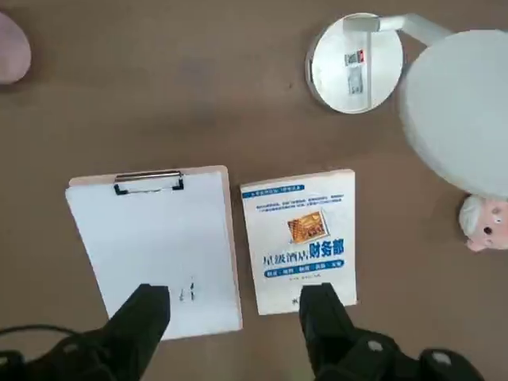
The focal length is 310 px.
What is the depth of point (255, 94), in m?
0.412
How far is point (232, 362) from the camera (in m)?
0.581
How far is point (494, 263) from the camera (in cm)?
55.8
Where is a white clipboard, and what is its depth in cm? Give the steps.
Pixel: (155, 228)
Edges: (90, 261), (233, 247)
Span in the image = √((233 − 90)² + (261 − 247)²) = 144 px
True span ≈ 22.1 cm
Distance from the camera = focal length × true span / span in the image = 310 × 22.1 / 144 = 47.6 cm
